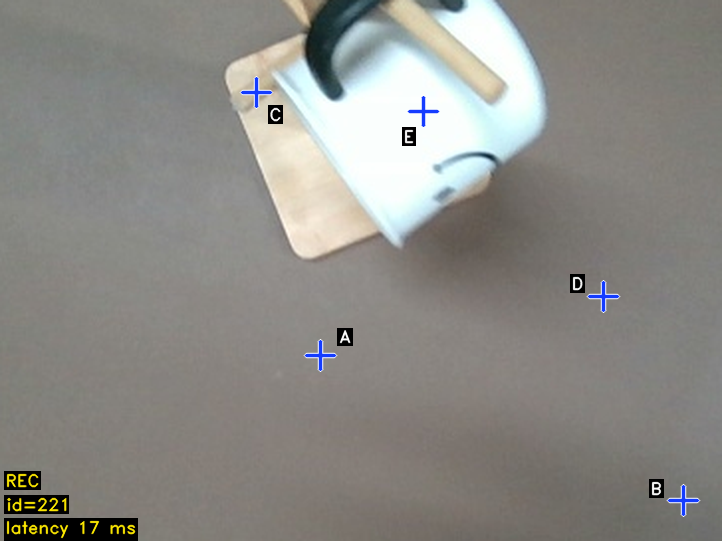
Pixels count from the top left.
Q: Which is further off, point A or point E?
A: point A
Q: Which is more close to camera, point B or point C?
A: point C
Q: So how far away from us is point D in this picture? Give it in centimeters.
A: 59.2 cm
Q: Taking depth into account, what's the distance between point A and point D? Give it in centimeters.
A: 22.4 cm
